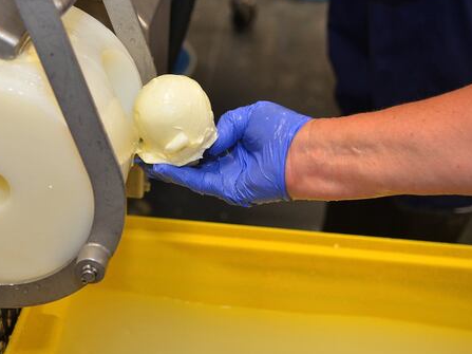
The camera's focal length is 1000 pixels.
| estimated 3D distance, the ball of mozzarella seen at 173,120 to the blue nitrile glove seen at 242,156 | 0.17 m. |
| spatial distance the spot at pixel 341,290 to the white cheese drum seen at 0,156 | 0.62 m. |
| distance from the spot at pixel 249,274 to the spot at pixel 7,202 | 0.50 m. |
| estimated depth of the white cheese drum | 0.99 m. |
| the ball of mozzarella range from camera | 1.09 m. |
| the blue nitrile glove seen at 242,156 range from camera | 1.23 m. |
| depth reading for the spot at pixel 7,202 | 1.02 m. |
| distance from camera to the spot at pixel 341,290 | 1.41 m. |
